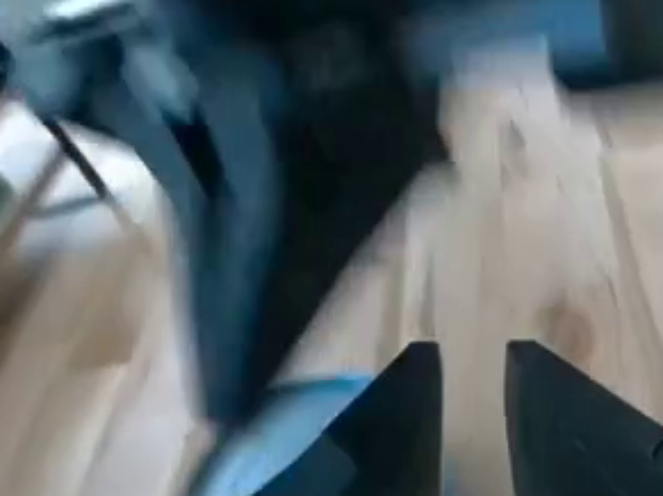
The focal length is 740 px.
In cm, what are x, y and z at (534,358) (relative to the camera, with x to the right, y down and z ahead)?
(2.7, 1.5, 9.7)

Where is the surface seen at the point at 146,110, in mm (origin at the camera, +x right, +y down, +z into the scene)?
(-41, -31, 174)

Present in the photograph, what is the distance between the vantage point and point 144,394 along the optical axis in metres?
0.33

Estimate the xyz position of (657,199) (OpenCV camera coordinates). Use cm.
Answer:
(13.3, -2.0, 28.8)

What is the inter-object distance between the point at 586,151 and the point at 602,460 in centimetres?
28.4

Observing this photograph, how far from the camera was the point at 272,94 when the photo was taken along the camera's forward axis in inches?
5.72

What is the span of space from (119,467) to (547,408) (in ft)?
0.83

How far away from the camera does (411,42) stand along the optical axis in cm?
14.6

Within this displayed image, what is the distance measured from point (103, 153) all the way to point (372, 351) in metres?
0.31

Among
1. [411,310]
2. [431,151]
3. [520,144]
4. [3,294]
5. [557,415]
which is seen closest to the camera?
[557,415]

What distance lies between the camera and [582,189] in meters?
0.31

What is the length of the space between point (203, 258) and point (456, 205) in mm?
191

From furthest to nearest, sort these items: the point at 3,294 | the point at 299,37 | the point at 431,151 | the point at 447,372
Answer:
the point at 3,294
the point at 447,372
the point at 431,151
the point at 299,37

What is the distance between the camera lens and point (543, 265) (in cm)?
28.8

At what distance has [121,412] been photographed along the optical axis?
32.4 centimetres

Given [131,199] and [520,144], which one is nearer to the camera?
[520,144]

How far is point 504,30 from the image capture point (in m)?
0.13

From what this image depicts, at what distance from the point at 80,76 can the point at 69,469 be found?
186 mm

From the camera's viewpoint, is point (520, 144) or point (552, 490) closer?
point (552, 490)

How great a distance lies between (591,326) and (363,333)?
9.1cm

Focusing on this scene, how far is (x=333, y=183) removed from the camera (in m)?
0.16

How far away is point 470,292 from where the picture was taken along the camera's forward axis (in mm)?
294

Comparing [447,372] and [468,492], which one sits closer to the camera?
[468,492]
